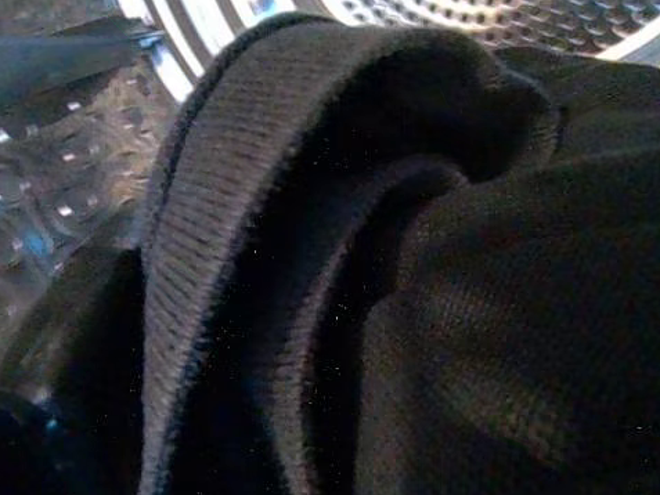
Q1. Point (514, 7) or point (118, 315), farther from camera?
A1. point (514, 7)

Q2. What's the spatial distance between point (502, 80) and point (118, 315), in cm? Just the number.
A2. 5.7

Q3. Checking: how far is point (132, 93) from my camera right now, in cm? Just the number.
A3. 43.9

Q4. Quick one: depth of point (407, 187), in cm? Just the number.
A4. 6.3

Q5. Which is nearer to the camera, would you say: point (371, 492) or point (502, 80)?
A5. point (371, 492)

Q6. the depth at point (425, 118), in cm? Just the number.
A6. 7.3

